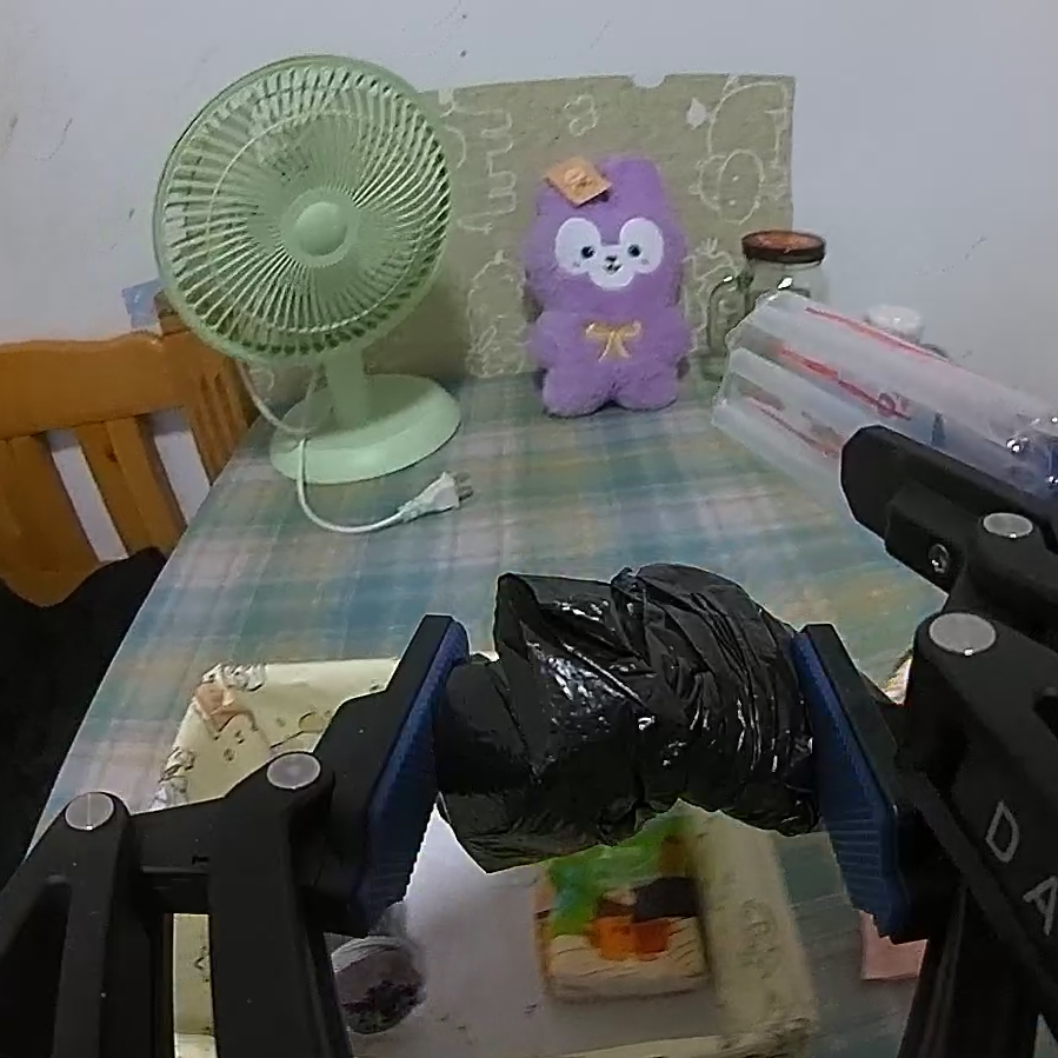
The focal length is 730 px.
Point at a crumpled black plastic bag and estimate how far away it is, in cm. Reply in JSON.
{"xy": [633, 719], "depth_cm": 9.6}
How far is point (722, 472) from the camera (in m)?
0.54
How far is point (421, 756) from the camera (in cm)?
8.8
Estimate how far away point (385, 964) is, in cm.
19.1
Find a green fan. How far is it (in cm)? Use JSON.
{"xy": [315, 260], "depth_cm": 42.8}
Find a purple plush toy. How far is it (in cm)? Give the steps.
Pixel: (610, 301)
Endpoints: (531, 292), (681, 281)
Span in the image = √((681 − 531)² + (292 − 281)²) = 150 px
True span ≈ 13.0 cm
Distance from the camera = focal length × true span ÷ span in the image = 730 × 13.0 ÷ 150 = 63.3 cm
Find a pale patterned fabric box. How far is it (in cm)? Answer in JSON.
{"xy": [769, 955], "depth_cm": 15.1}
